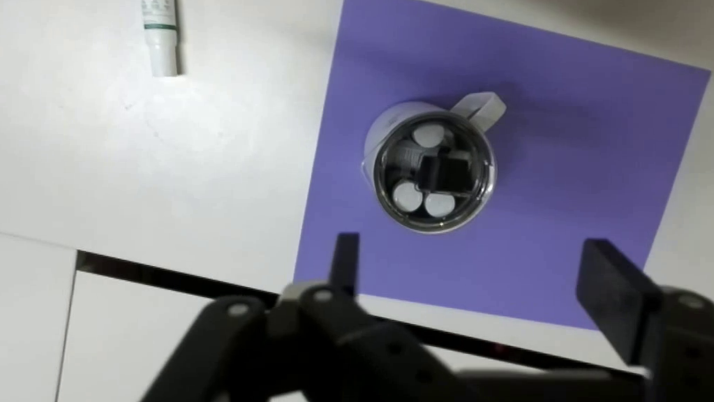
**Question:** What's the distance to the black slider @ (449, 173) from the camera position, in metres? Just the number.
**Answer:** 0.353

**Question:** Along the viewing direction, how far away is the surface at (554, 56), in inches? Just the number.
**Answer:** 16.7

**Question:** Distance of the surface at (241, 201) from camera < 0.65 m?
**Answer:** yes

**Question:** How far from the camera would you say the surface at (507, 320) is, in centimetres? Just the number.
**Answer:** 49.3

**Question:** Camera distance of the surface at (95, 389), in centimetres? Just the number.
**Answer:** 48.8

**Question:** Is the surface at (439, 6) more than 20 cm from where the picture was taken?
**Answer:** yes

